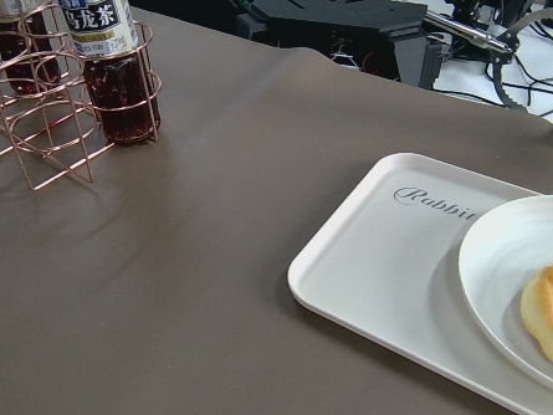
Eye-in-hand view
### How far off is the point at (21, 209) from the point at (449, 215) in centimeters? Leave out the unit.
41

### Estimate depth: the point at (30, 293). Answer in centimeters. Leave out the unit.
47

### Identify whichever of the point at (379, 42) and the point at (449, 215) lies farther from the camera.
point at (379, 42)

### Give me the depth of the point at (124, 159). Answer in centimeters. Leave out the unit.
61

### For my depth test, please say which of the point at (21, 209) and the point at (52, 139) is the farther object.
point at (52, 139)

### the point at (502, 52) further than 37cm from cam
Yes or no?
yes

